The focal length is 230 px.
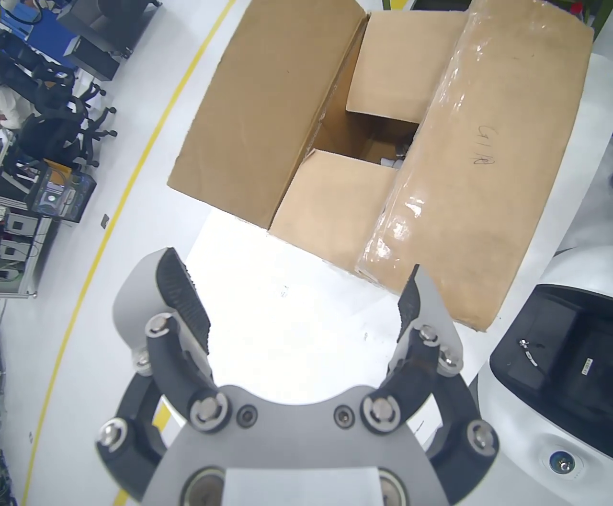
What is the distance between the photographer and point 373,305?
372 mm

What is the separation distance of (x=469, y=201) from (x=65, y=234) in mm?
3346

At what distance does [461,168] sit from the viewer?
0.200 meters

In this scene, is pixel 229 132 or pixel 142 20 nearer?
pixel 229 132

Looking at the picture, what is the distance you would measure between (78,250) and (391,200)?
289.1 cm

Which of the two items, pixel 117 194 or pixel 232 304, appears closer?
pixel 232 304

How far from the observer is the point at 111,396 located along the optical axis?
1.545 metres

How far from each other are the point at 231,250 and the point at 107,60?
3552 mm

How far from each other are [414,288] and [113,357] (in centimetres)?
218.1

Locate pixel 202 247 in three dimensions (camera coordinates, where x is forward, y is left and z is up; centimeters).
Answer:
(55.1, 23.3, 1.7)

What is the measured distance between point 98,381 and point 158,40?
3.194 metres

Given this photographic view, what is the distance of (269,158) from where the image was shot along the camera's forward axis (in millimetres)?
289

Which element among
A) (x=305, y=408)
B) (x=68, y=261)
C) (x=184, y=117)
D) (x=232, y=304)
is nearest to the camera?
(x=305, y=408)

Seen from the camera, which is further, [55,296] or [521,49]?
[55,296]

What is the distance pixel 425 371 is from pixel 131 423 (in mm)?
93

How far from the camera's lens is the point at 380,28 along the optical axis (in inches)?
10.09

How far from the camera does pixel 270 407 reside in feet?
0.197

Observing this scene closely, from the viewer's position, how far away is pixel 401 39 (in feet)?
0.802

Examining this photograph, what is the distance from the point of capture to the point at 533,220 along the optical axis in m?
0.172

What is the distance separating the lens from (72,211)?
6.927 feet

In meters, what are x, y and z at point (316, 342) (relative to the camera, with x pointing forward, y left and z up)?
(0.403, -0.032, -0.156)

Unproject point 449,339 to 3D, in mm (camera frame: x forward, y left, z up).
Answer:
(86, -58, -33)

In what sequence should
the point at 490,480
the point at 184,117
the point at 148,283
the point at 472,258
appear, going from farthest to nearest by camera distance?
the point at 184,117
the point at 490,480
the point at 472,258
the point at 148,283
